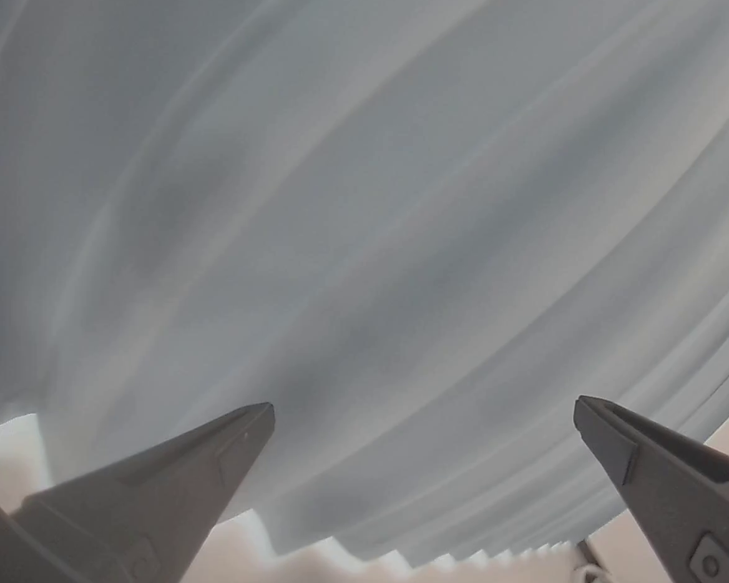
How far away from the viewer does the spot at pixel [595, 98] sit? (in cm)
21.3 cm
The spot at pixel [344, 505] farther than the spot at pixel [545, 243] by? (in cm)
25.0 cm
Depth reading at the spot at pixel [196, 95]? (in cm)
17.1 cm
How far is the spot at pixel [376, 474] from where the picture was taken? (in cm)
46.3 cm
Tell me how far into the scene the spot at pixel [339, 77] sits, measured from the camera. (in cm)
14.7 cm
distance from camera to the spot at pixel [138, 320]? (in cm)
19.7 cm
